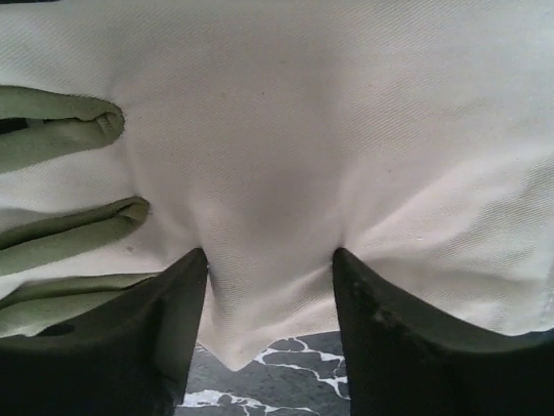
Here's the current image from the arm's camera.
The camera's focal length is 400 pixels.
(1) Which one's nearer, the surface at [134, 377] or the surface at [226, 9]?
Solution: The surface at [134, 377]
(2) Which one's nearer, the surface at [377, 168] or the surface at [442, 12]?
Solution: The surface at [442, 12]
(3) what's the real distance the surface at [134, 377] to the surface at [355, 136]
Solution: 8.3 cm
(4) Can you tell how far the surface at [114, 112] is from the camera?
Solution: 10.6 cm
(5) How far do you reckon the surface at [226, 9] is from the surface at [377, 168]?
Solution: 6.1 cm
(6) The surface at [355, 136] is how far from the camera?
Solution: 11.6 cm
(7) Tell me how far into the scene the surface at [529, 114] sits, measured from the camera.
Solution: 11.9 cm
